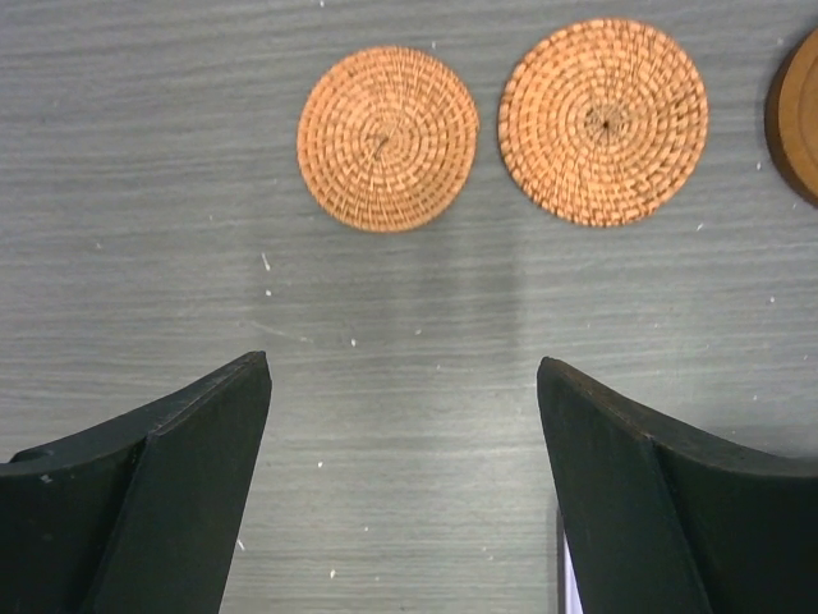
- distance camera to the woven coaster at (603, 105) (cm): 25.9
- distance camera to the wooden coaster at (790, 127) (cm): 24.8
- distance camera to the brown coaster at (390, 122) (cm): 26.7
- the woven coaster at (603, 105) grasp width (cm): 10.7
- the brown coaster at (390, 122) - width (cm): 9.5
